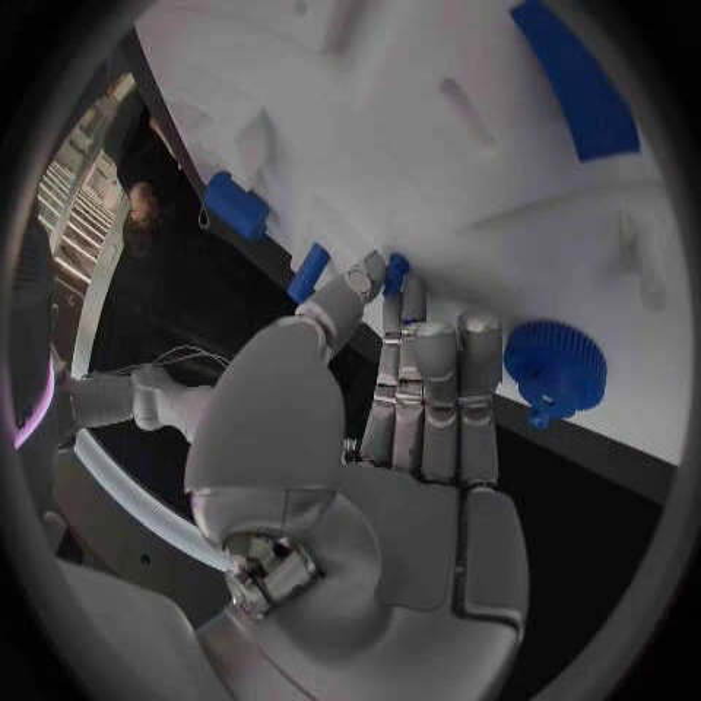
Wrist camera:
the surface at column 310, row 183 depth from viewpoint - 9.9cm.
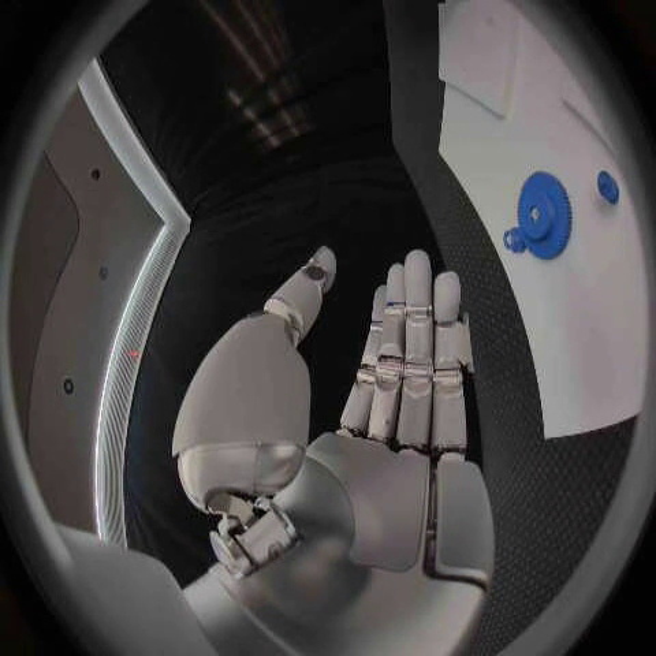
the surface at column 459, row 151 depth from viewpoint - 18.6cm.
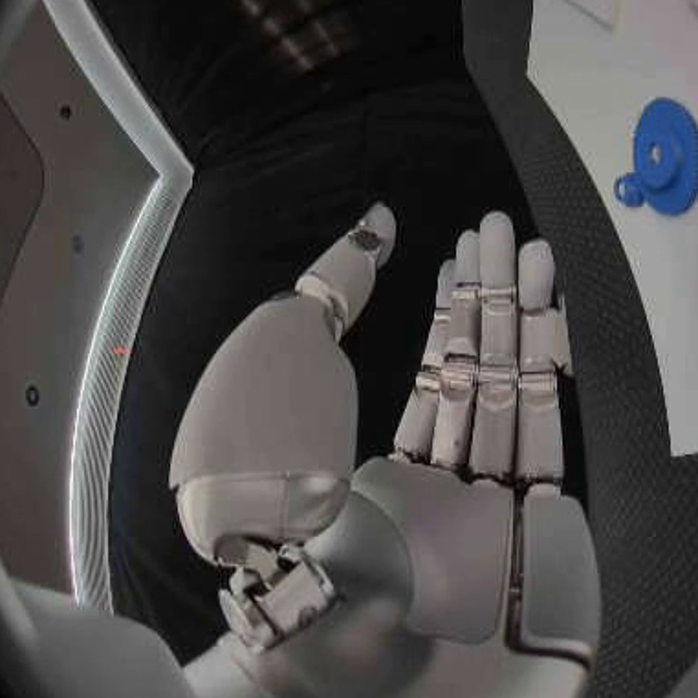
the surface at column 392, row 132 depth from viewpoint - 88.7cm.
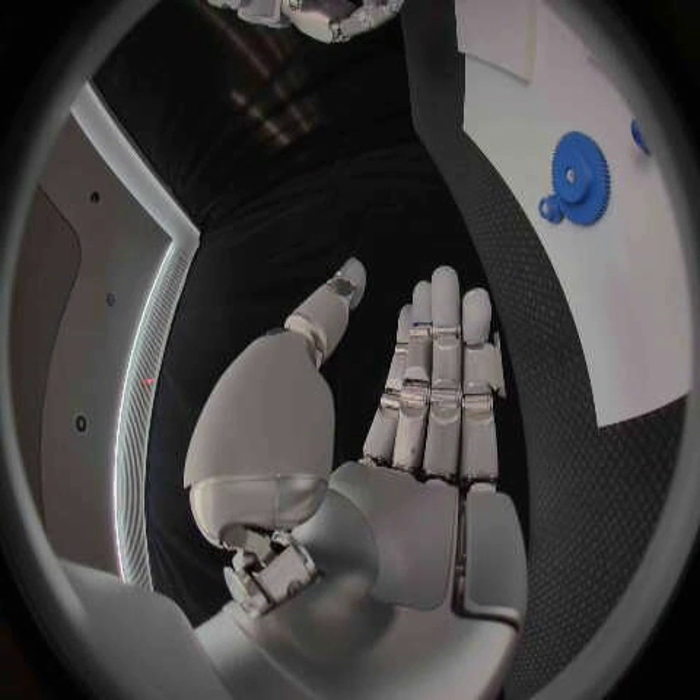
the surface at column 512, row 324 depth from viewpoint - 23.0cm.
